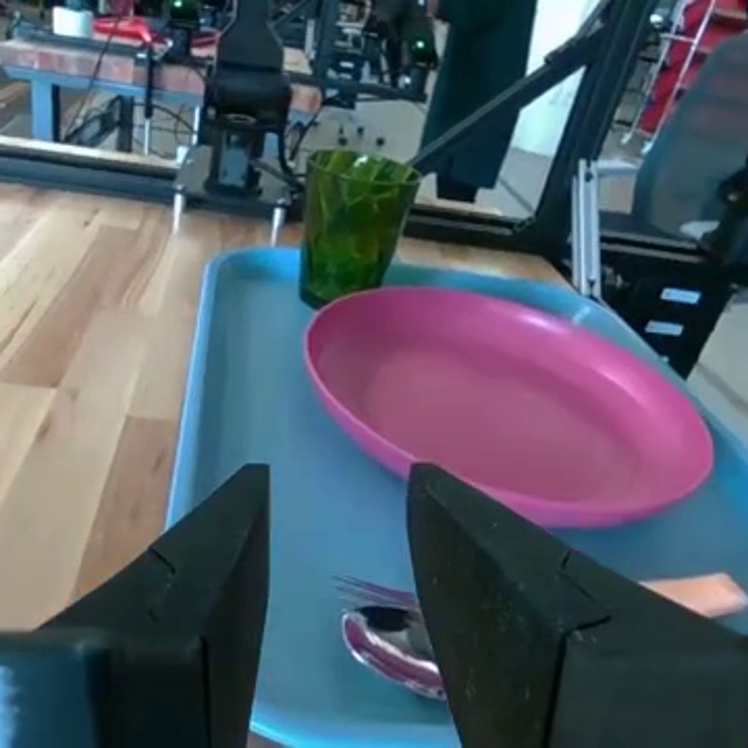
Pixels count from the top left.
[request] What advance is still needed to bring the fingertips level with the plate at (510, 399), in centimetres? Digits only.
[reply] 33.0
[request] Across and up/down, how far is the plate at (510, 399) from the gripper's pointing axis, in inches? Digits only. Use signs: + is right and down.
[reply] [+5.6, +4.5]
